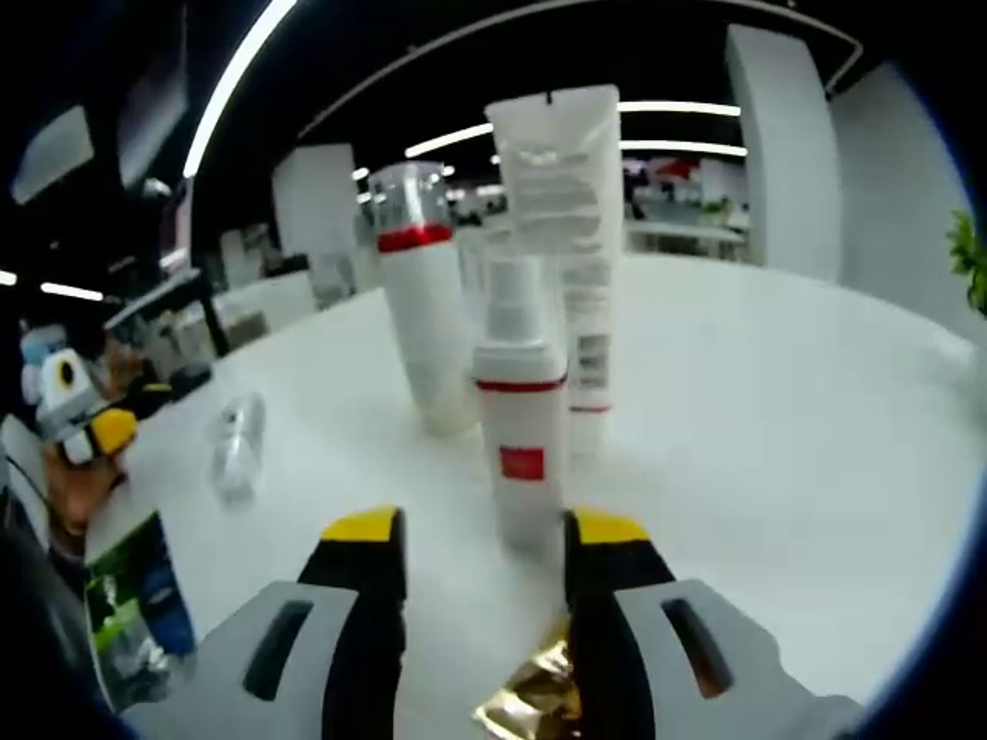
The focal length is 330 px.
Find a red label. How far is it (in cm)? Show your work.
Pixel: (522, 463)
Endpoints: (501, 464), (543, 464)
Size in the image = 543 - 501 = 42 px
Physical size ~ 1.4 cm
Depth = focal length * physical size / size in the image = 330 * 1.4 / 42 = 11.0 cm
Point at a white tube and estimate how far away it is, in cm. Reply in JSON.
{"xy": [557, 139], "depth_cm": 11.0}
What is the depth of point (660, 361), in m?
0.263
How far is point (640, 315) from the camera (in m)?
0.370
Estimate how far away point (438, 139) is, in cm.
399.3
